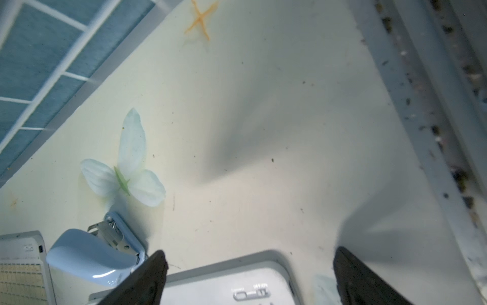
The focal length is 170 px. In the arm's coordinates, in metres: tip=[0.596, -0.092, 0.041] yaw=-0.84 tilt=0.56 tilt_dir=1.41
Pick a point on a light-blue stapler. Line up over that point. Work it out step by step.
Light-blue stapler: pixel (89, 256)
Going straight down, the gripper lands at: (259, 236)
Offset right in the image ≈ -0.121 m
Offset up in the image ≈ -0.019 m
Image right, in the arm's axes = (cos(yaw), sin(yaw)) = (cos(-0.84), sin(-0.84)) = (0.667, -0.745)
Image up, in the arm's axes = (-sin(yaw), cos(yaw)) = (0.745, 0.667)
Move = offset right × image right + offset up × image up = -0.121 × (0.667, -0.745) + (-0.019) × (0.745, 0.667) = (-0.095, 0.077) m
Target = tip + move = (0.596, -0.092) + (-0.095, 0.077) = (0.501, -0.015) m
Length of the move = √((-0.095)² + 0.077²) = 0.122 m
Lined up before the move (within 0.02 m)? 0.122 ≥ 0.02, so no
